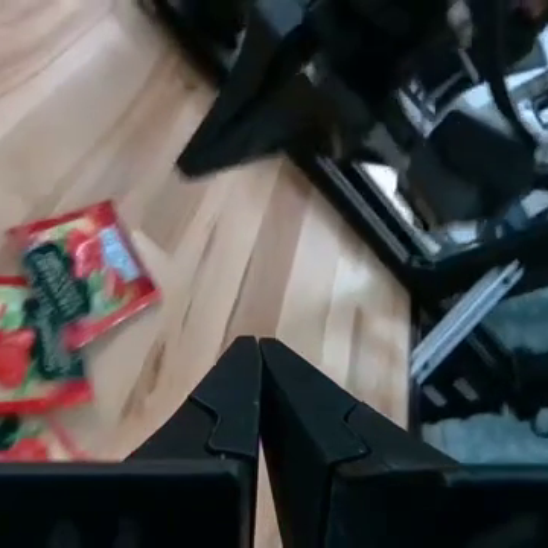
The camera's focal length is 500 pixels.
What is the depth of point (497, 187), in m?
0.18
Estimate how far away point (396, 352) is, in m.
0.49
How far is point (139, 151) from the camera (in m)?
0.33
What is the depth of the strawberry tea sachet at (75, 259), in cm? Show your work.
Physical size ≈ 6.6 cm
Edge pixels: (53, 218), (112, 326)
Size in the image = sqrt((112 - 53)^2 + (326 - 218)^2) = 123 px
Distance from the camera = focal length * physical size / size in the image = 500 * 6.6 / 123 = 26.8 cm
